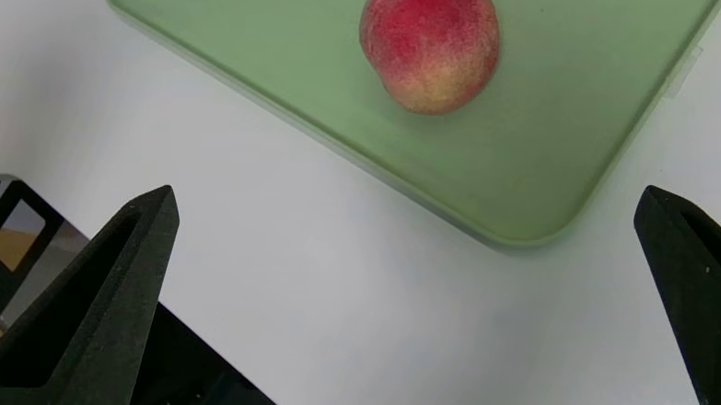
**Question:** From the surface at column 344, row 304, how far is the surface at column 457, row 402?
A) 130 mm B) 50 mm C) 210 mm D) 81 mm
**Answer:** D) 81 mm

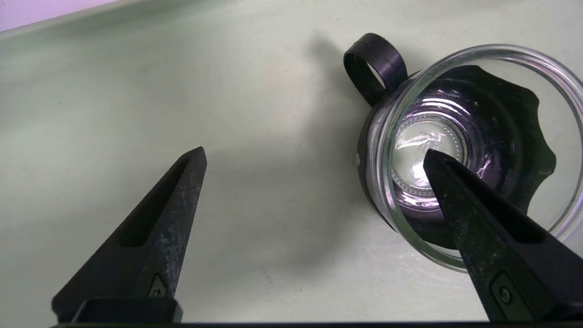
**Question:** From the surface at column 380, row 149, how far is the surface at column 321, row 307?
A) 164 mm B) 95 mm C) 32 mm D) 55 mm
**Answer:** B) 95 mm

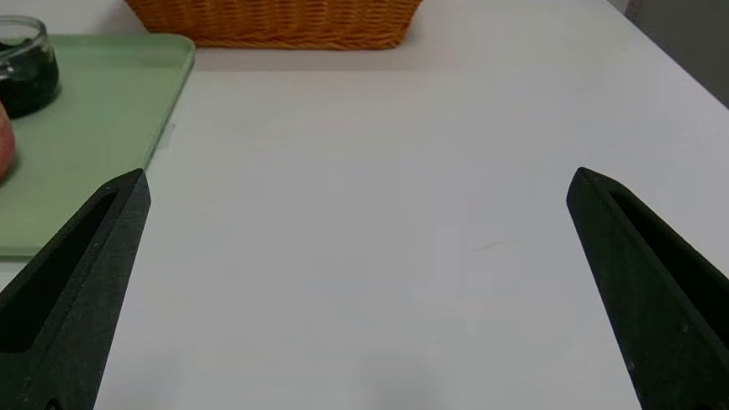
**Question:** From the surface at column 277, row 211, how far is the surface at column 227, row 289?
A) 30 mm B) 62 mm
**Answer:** B) 62 mm

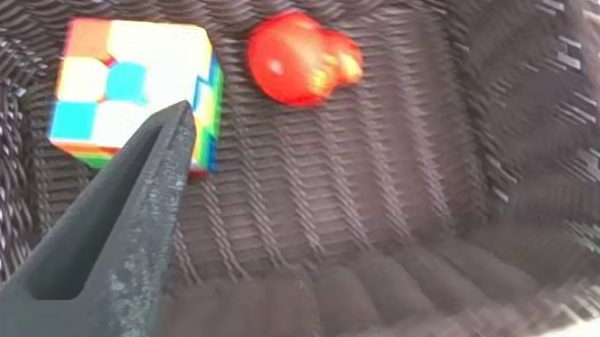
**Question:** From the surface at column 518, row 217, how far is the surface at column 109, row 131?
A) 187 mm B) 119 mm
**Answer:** A) 187 mm

